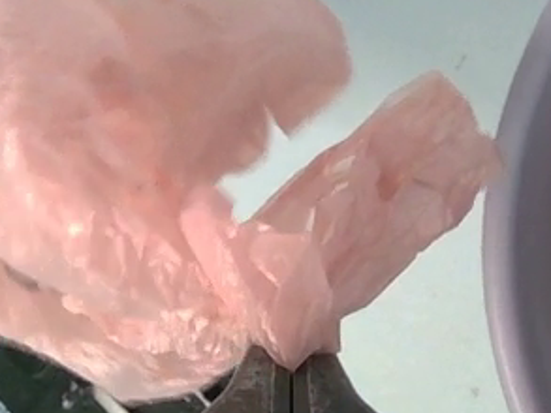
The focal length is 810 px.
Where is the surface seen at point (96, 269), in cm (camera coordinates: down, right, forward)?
(1.1, -3.0, 13.9)

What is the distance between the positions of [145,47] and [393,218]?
0.191 feet

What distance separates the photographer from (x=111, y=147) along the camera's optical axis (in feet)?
0.475

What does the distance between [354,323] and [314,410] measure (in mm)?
407

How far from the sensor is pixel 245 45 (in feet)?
0.533

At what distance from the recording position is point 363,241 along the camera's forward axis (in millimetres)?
135

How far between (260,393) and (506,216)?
0.384 ft

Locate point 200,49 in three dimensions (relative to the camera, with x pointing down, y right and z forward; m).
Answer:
(-0.030, -0.014, 0.160)

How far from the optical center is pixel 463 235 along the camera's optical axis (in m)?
0.478

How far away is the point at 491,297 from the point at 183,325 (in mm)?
99

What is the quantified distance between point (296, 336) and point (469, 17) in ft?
1.349

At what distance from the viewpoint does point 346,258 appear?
133 millimetres

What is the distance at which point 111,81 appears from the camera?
151 millimetres

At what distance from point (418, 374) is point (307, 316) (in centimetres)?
37.6

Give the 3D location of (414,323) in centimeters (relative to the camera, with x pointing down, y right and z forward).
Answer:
(7.1, 8.4, 48.3)

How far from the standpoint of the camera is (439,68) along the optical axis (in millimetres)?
496

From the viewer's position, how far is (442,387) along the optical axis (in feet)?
1.545

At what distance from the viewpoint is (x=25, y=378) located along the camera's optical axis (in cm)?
60.0
